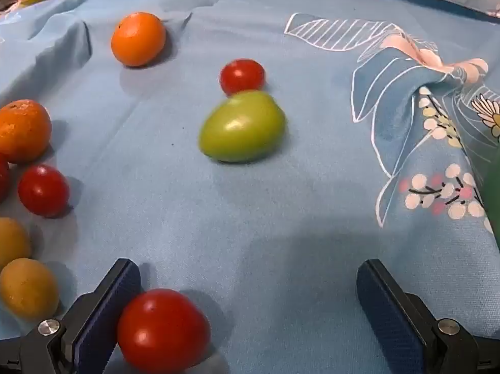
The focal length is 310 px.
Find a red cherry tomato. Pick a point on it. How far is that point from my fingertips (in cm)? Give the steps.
Where the fingertips would meet: at (253, 265), depth ≈ 12.9 cm
Red cherry tomato: at (242, 74), depth ≈ 18.7 cm
Forward = object depth - fingertip depth = 18.7 - 12.9 = 5.8 cm
Right of the fingertips ≈ -0.6 cm
Down from the fingertips ≈ -10.1 cm
Straight-line distance = √(forward² + right² + down²) = √(5.8² + (-0.6)² + (-10.1)²) = 11.7 cm
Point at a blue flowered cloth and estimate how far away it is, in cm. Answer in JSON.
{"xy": [389, 74], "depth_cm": 17.7}
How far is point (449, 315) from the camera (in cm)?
8.3
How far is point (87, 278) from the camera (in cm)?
11.3
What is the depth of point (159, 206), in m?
0.140
